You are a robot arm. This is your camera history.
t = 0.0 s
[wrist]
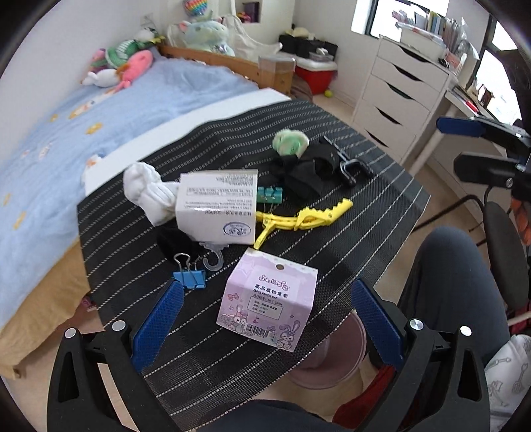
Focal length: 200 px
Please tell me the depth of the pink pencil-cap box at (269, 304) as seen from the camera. 13.6cm
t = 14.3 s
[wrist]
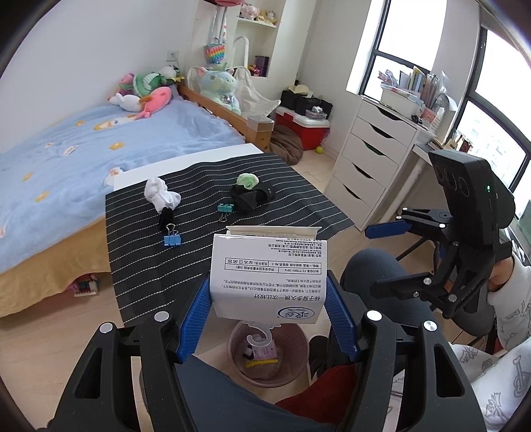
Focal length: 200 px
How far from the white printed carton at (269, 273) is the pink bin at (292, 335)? 51.3cm
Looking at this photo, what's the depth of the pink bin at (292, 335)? 52.5cm
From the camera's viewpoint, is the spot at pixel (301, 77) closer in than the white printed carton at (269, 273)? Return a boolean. false
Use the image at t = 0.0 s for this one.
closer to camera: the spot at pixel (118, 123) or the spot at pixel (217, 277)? the spot at pixel (217, 277)
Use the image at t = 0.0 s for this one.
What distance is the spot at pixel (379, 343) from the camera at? 7.1cm
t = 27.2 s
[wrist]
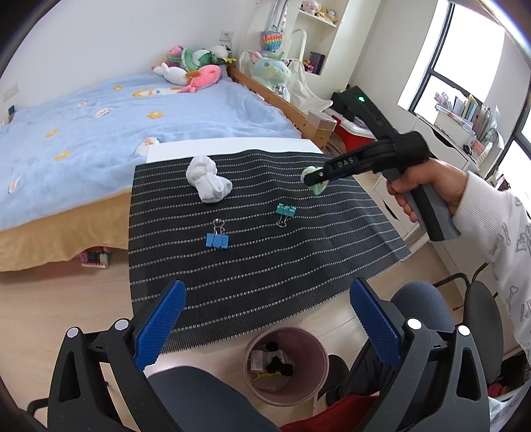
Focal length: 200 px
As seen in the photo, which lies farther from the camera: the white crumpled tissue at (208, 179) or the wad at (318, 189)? the wad
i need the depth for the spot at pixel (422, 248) 113.2cm
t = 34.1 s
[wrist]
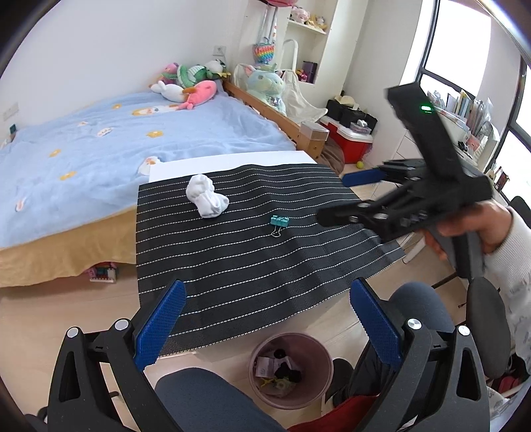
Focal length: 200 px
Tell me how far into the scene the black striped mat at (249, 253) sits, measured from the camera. 27.1cm
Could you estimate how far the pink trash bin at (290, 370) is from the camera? 51.6cm
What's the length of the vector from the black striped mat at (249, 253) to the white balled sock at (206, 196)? 10.2cm
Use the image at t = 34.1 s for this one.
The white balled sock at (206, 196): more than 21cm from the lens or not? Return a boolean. true
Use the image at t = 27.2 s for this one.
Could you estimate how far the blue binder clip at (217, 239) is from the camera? 23.0cm
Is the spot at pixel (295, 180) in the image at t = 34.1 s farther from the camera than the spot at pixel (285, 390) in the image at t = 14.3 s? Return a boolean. false
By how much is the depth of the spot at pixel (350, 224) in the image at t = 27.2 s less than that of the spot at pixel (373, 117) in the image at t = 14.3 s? 49.5cm
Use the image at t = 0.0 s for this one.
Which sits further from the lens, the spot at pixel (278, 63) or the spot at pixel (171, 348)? the spot at pixel (278, 63)
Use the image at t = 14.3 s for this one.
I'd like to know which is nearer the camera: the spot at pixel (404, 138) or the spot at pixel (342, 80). the spot at pixel (404, 138)
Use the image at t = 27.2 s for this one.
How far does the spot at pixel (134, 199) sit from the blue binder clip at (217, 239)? 14.6cm
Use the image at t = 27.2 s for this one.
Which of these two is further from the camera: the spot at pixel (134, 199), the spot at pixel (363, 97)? the spot at pixel (134, 199)
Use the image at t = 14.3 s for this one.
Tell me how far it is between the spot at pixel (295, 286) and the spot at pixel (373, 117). 103.6cm
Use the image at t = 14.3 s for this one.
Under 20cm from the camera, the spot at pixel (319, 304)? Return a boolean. true
